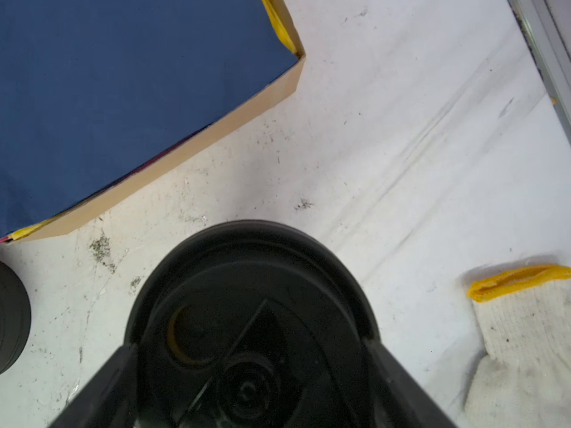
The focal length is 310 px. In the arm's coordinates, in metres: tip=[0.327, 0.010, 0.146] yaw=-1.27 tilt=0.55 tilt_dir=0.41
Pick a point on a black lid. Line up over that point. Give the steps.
Black lid: pixel (250, 346)
Going straight down, the gripper lands at: (248, 361)
Error right in the image: about 0.001 m
Error up in the image: about 0.007 m
Image right, in the arm's axes = (cos(yaw), sin(yaw)) = (cos(-1.27), sin(-1.27)) = (0.296, -0.955)
Image up, in the arm's axes = (-sin(yaw), cos(yaw)) = (0.955, 0.296)
Move = error right * image right + error up * image up = 0.001 * (0.296, -0.955) + 0.007 * (0.955, 0.296) = (0.007, 0.001) m
New position = tip + move = (0.327, 0.010) + (0.007, 0.001) = (0.334, 0.011) m
Length of the move = sqrt(0.007^2 + 0.001^2) = 0.007 m
Lined up to begin with (within 0.02 m)? 0.007 < 0.02, so yes
